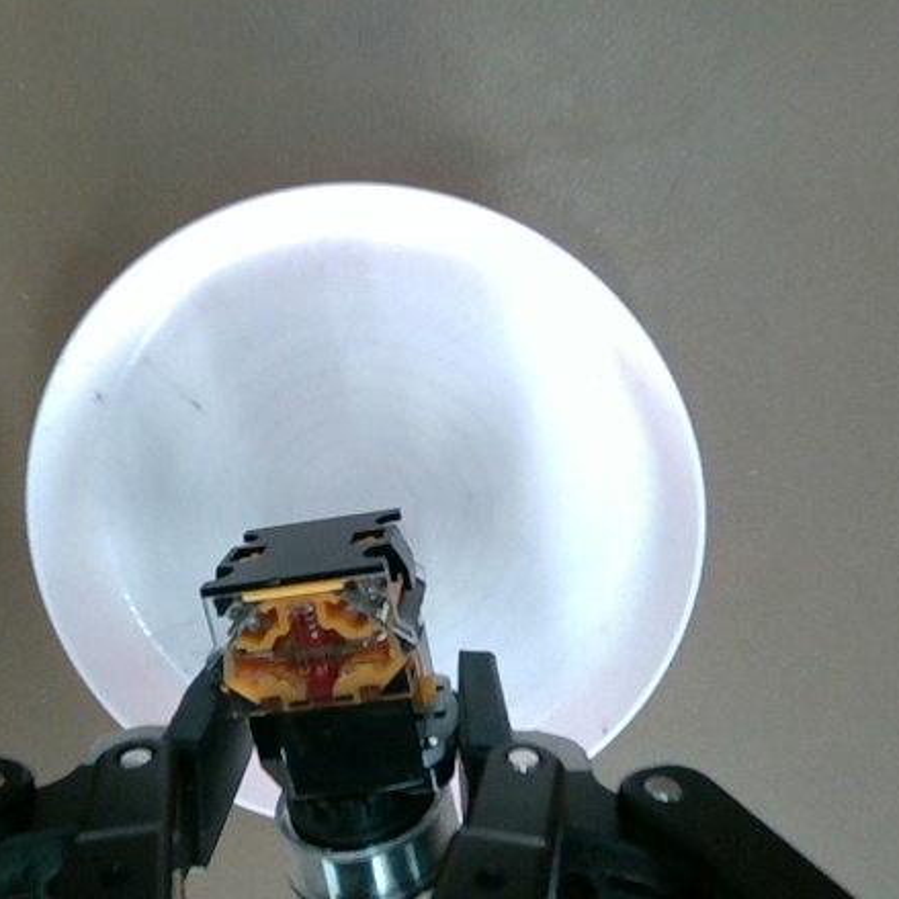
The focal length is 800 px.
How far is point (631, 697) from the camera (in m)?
0.220
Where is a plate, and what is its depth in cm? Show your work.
Location: (326, 351)
Endpoints: (31, 443), (701, 479)
Apparent size = sqrt((701 - 31)**2 + (479 - 443)**2) = 671 px
Physical size ~ 18.0 cm
Depth = focal length * physical size / apparent size = 800 * 18.0 / 671 = 21.5 cm
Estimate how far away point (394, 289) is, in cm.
21.1
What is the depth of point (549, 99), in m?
0.208
